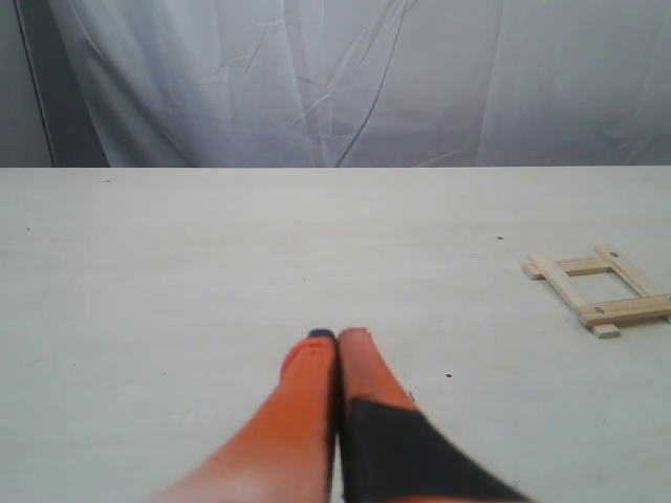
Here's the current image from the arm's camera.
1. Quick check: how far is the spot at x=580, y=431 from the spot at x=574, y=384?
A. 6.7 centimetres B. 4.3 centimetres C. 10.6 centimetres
B. 4.3 centimetres
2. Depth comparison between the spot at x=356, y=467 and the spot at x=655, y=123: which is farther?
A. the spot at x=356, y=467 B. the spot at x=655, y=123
B. the spot at x=655, y=123
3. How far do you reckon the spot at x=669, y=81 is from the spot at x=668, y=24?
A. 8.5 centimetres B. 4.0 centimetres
A. 8.5 centimetres
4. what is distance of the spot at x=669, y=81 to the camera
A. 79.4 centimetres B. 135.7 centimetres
A. 79.4 centimetres
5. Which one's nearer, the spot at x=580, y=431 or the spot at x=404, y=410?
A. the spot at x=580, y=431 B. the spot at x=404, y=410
B. the spot at x=404, y=410
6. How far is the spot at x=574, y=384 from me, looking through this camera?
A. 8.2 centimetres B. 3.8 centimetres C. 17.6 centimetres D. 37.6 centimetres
D. 37.6 centimetres
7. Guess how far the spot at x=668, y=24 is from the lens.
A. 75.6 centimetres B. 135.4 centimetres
A. 75.6 centimetres
